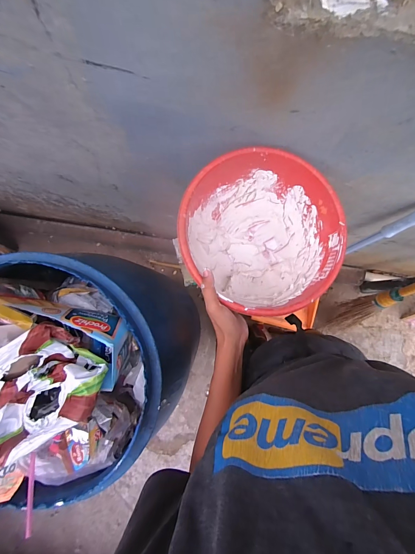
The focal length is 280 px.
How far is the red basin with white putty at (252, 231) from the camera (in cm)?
45.7
